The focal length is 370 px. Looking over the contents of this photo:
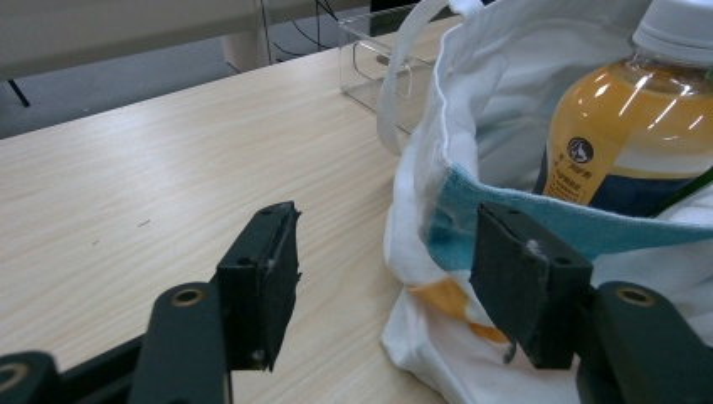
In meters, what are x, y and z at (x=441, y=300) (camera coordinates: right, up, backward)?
(0.038, -0.044, -0.165)

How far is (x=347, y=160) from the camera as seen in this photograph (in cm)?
33.4

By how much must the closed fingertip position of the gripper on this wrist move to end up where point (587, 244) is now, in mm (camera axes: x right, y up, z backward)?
(66, -6, -5)

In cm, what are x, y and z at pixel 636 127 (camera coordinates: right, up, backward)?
(10.7, 2.9, -13.8)

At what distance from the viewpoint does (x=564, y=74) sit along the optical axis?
29.9 cm

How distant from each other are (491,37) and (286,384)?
0.788ft

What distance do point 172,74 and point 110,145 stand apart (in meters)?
1.88

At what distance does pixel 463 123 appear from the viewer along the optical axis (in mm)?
231

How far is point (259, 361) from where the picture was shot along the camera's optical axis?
74 millimetres

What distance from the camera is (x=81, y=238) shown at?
262 mm

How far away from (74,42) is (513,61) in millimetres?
1460

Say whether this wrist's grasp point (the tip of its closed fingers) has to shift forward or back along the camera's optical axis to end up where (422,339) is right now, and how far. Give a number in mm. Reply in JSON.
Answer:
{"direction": "forward", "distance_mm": 63}

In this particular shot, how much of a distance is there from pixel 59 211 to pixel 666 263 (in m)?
0.38

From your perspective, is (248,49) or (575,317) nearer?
(575,317)

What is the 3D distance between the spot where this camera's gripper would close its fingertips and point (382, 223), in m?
0.16

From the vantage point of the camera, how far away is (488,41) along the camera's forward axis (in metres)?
0.23

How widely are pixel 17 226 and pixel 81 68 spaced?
2.24 metres

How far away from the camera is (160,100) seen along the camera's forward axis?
1.364 ft

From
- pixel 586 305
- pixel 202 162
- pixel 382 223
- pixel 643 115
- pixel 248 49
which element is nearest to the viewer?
pixel 586 305

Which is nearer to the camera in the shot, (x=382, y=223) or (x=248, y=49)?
(x=382, y=223)

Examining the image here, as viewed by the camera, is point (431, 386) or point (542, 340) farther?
point (431, 386)

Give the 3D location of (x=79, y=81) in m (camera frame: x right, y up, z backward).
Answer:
(-1.426, 0.624, -1.869)

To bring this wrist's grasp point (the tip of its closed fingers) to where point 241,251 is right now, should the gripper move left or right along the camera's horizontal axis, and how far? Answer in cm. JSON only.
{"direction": "left", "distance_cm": 3.3}

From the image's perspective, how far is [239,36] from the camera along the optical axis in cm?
176.2

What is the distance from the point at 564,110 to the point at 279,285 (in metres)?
0.14

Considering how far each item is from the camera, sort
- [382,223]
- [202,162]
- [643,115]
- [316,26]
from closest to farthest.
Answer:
[643,115] < [382,223] < [202,162] < [316,26]

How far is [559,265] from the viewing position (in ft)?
0.22
